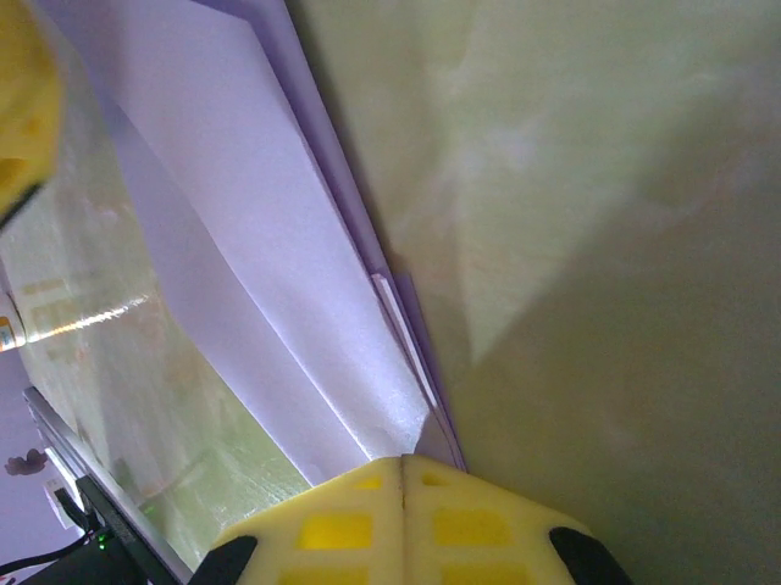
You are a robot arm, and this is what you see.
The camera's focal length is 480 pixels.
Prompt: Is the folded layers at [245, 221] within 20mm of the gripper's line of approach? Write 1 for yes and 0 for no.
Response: 0

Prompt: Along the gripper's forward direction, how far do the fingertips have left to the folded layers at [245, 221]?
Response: 3.5cm

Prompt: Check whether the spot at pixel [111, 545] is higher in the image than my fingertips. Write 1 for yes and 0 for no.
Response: 0

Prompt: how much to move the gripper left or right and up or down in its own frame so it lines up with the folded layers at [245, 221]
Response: left by 3.5cm, up by 4.2cm

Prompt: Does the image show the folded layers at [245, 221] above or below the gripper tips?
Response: above

